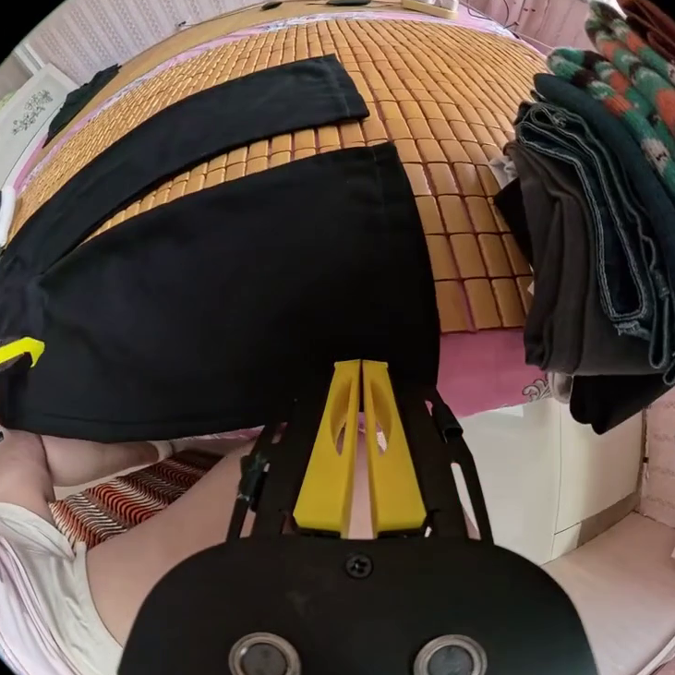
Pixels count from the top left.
Point [411, 533] has a depth from the camera of 51 millimeters.
In the real scene, point [411, 533] and point [544, 348] are separated by 121 millimeters, point to point.
Point [532, 385] has a depth from the camera of 171 millimeters.
